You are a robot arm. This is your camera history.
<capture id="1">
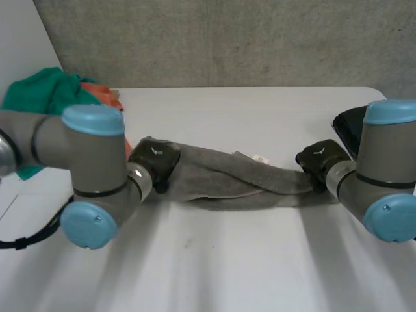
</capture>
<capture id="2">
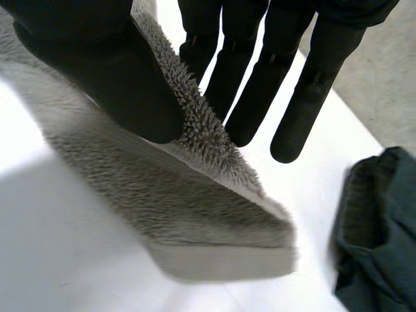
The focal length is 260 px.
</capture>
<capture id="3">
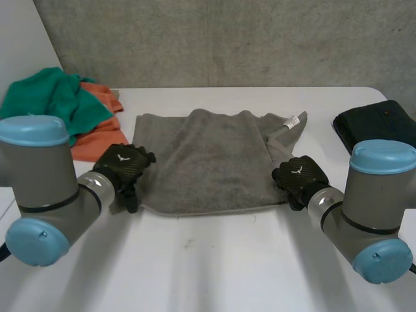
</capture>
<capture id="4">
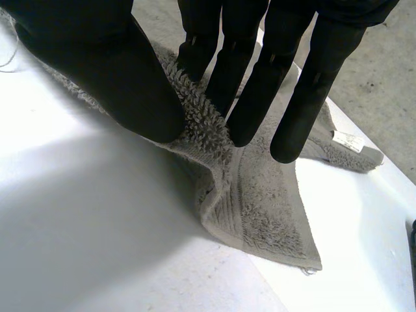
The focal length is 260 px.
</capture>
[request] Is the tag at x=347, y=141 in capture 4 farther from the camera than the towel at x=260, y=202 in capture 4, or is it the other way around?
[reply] the tag
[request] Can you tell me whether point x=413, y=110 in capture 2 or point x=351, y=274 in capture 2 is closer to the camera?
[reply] point x=351, y=274 in capture 2
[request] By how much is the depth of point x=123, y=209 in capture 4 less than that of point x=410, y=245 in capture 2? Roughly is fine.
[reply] 7 cm
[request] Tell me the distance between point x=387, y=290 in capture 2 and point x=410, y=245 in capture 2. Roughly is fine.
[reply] approx. 4 cm
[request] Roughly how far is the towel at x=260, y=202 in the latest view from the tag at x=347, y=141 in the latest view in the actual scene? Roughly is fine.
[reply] approx. 22 cm
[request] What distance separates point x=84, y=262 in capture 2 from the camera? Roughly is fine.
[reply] approx. 13 cm
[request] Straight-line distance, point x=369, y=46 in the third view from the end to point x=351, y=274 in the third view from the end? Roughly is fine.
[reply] approx. 48 cm
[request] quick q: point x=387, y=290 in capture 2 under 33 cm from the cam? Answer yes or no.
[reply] yes
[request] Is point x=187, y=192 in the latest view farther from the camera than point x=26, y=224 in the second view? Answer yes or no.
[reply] yes
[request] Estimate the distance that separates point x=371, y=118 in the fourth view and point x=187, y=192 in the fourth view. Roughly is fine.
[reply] approx. 56 cm
